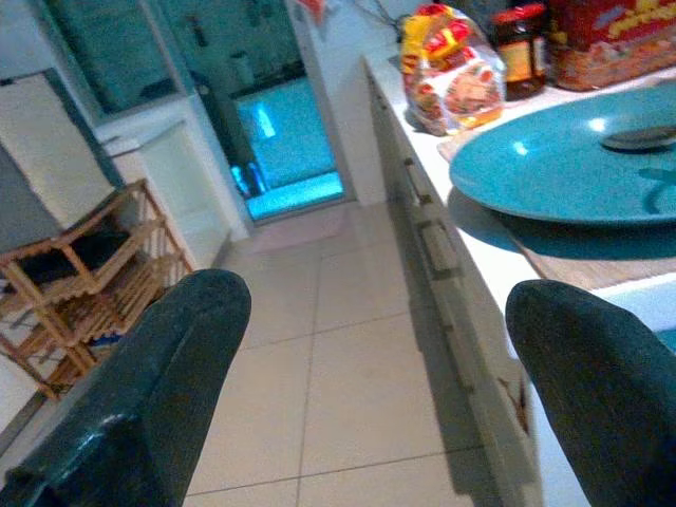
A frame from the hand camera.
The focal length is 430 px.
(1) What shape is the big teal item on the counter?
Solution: It is round and shallow, like a disc.
(2) Can you tell how far the spot at pixel (4,263) is from the camera? A rough figure will do. Reply in plain English.
Solution: Somewhere near 1170 mm.
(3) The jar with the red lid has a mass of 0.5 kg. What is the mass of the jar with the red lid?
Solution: The jar with the red lid has a mass of 0.5 kg.
(4) The spot at pixel (196,339) — depth? A rough figure will do. Reply in plain English.
Solution: Depth: 74 mm.
(5) Estimate how far from the lens the plate located at (570,158) is. A rough figure will do. Reply in plain English.
Solution: It's 342 mm away.
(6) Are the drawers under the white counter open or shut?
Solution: Shut.
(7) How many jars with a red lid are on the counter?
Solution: There is one jar with a red lid.
